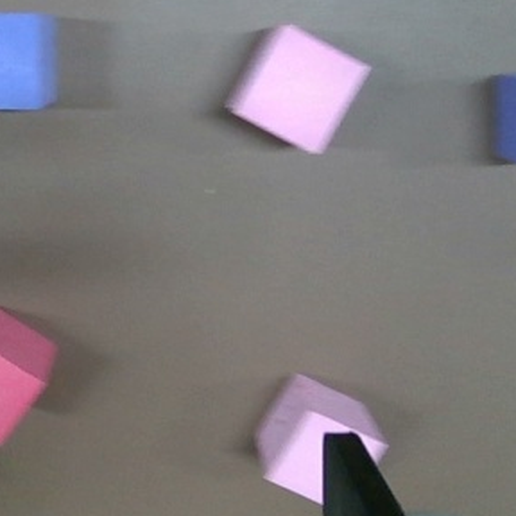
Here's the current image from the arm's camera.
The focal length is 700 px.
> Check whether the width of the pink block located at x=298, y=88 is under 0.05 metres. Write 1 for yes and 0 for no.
0
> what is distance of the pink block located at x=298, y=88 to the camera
0.430 metres
